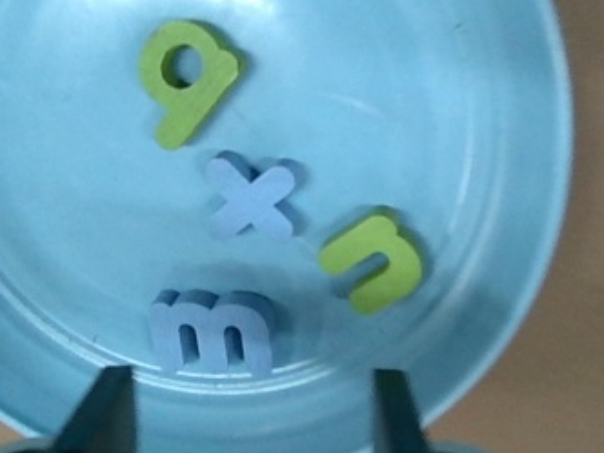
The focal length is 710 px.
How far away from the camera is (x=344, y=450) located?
19.7cm

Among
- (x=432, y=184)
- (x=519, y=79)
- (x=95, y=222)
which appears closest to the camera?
(x=519, y=79)

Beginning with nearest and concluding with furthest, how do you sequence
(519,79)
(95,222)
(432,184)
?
(519,79), (432,184), (95,222)

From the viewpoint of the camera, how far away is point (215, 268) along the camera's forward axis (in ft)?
0.68

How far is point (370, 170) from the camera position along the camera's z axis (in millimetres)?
186

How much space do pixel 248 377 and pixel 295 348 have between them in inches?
0.69

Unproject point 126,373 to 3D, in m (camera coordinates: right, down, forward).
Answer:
(-0.038, 0.032, 0.156)

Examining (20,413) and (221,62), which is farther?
(20,413)

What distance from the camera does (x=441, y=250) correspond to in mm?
186

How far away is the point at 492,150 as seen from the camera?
0.17 m

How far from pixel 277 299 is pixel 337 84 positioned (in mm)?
65

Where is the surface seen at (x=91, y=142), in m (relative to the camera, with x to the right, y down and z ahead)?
(-0.060, -0.024, 0.198)

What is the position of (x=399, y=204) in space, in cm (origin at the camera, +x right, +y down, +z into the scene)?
(2.6, -0.6, 18.8)

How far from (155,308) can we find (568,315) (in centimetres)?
11.7

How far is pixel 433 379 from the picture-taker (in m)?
0.19

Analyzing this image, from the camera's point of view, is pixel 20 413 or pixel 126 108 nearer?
pixel 126 108

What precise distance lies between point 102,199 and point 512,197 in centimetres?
11.3

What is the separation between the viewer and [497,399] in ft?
0.70

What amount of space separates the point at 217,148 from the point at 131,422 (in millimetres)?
74

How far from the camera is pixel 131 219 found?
20.5 centimetres

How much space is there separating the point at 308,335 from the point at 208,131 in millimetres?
65

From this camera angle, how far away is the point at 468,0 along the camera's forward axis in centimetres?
15.8

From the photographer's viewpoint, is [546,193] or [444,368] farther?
[444,368]
